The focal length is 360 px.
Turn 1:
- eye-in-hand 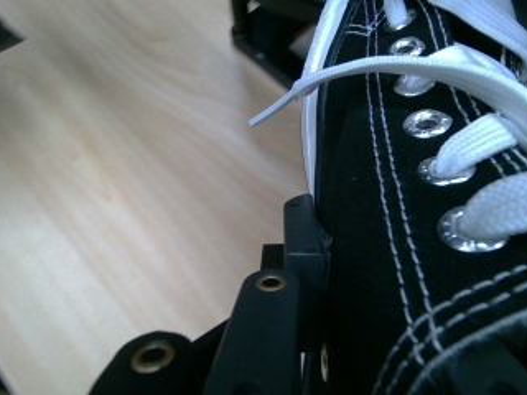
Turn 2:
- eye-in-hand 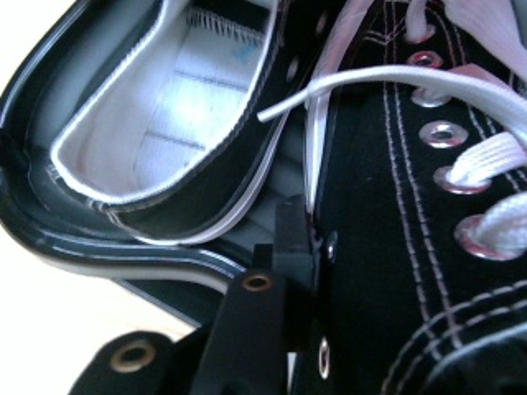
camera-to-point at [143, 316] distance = 25.6 cm.
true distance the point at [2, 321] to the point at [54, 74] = 16.6 cm.
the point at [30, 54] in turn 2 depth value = 18.7 cm.
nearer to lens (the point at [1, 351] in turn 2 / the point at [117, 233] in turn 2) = The point at [117, 233] in turn 2.
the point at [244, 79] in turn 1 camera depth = 33.1 cm.
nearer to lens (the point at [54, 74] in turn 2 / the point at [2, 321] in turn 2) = The point at [54, 74] in turn 2.
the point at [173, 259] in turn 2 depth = 16.6 cm.
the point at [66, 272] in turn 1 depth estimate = 27.8 cm.
